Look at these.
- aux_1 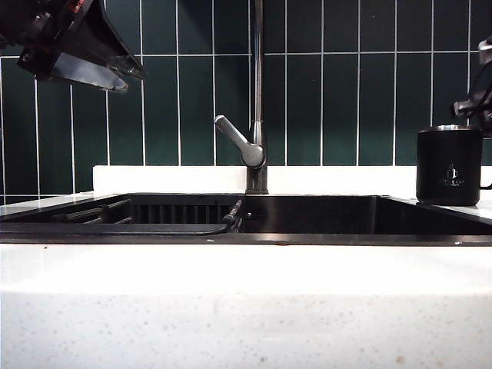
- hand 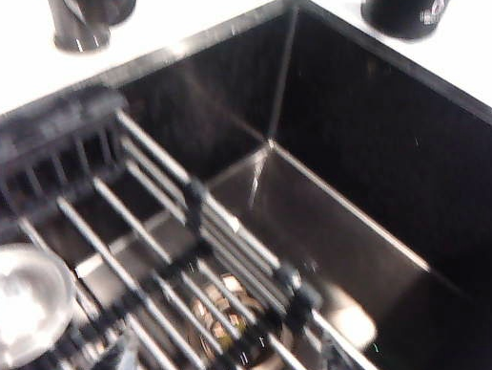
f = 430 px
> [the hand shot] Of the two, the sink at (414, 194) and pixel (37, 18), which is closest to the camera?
That would be pixel (37, 18).
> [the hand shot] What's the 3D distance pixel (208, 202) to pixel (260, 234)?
Around 9.0 inches, point to point.
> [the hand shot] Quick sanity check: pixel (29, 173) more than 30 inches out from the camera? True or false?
False.
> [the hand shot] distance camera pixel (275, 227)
Looks like 21.1 inches.
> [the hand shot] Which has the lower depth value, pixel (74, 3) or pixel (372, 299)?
Pixel (74, 3) sits closer.
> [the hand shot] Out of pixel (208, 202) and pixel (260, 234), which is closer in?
Pixel (208, 202) sits closer.
